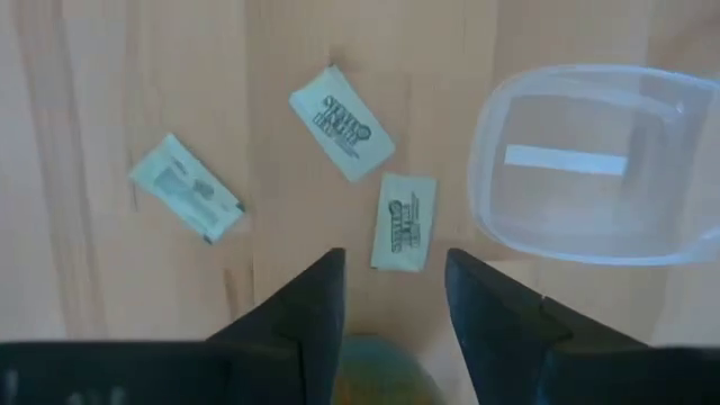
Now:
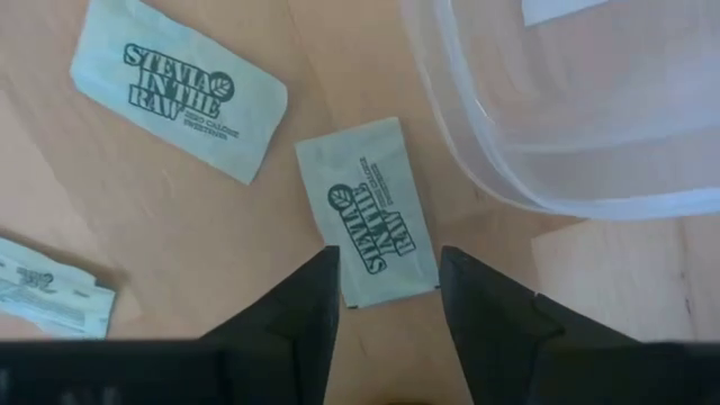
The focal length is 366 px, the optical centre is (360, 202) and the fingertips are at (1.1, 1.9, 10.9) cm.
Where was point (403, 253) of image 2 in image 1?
[413, 246]
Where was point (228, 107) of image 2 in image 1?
[361, 143]
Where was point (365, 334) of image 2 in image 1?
[373, 285]
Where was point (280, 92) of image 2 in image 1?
[390, 146]
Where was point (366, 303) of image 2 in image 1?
[382, 268]
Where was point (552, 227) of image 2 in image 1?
[500, 258]
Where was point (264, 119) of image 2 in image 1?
[376, 156]
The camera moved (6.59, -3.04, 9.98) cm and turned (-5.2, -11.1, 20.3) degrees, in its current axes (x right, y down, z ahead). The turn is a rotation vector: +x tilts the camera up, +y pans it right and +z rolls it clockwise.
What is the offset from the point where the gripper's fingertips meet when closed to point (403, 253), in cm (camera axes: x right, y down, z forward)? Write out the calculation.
Match in image 1: (413, 246)
Lens distortion: small
Without the rotation = (413, 246) rotated by (5.2, 11.1, -20.3) degrees = (493, 180)
Shift in x = 493 - 403 = 90 px
Pixels from centre = 493 - 360 = 133 px
Depth = (focal length * move right - pixels from centre * move ahead) / shift = (366 * 6.59 - 133 * 9.98) / 90 = (2411.94 - 1327.34) / 90 = 1084.6 / 90 = 12.1 cm
Right of the camera = (x - centre x) * depth / focal length = (403 - 360) * 12.1 / 366 = 1.4 cm
Down from the camera = (y - centre y) * depth / focal length = (253 - 202) * 12.1 / 366 = 1.7 cm
From the fingertips = (right, down, depth) - fingertips = (1.4, 1.7, 12.1) - (1.1, 1.9, 10.9) = (0.3, -0.2, 1.2) cm
Between the fingers? maybe
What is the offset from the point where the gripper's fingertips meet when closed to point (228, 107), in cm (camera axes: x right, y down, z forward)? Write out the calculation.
Match in image 1: (361, 143)
Lens distortion: small
Without the rotation = (361, 143) rotated by (5.2, 11.1, -20.3) degrees = (405, 99)
Shift in x = 405 - 228 = 177 px
Pixels from centre = 405 - 360 = 45 px
Depth = (focal length * move right - pixels from centre * move ahead) / shift = (366 * 6.59 - 45 * 9.98) / 177 = (2411.94 - 449.1) / 177 = 1962.84 / 177 = 11.1 cm
Right of the camera = (x - centre x) * depth / focal length = (228 - 360) * 11.1 / 366 = -4.0 cm
Down from the camera = (y - centre y) * depth / focal length = (107 - 202) * 11.1 / 366 = -2.9 cm
From the fingertips = (right, down, depth) - fingertips = (-4.0, -2.9, 11.1) - (1.1, 1.9, 10.9) = (-5.1, -4.8, 0.2) cm
Between the fingers? no
